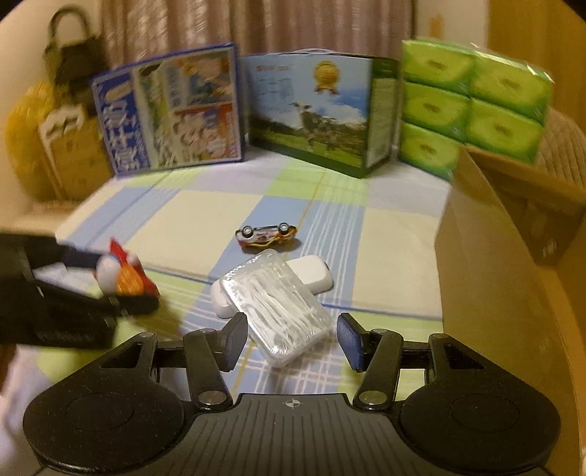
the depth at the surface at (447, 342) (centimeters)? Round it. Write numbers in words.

Eight centimetres.

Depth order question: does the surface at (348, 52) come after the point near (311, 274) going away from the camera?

Yes.

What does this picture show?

It shows a black robotic gripper in front of a few small objects on a table, with colourful boxes and green packages in the background.

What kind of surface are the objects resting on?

A light-coloured tabletop.

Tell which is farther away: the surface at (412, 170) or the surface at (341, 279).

The surface at (412, 170).

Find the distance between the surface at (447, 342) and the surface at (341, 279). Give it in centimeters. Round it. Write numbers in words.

Nineteen centimetres.

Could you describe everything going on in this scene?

A black gripper reaches in from the bottom of the view toward a small pile of objects on a light tabletop, including a pale, angular item with a bumpy, dark-patterned surface. Behind the pile stand two colourful boxes with pictures on them and a stack of bright green blocks or packages, while an open brown box is on the right. On the left, another dark mechanical part or arm is partly in view near a small orange and white object.

